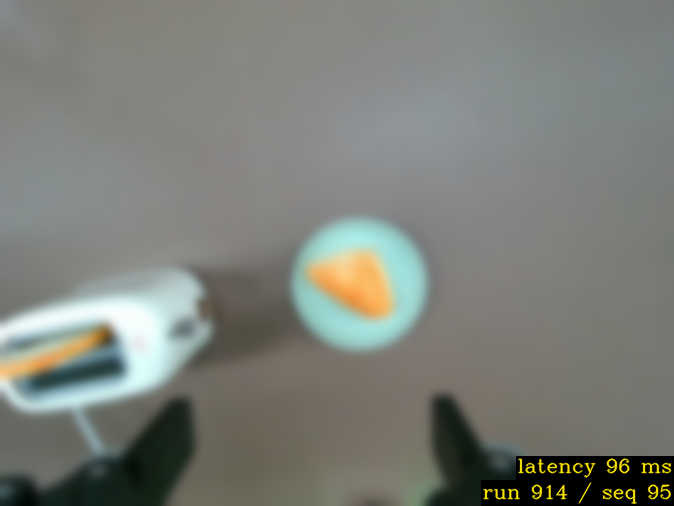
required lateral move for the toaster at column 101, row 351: Left
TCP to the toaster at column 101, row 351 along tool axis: 323 mm
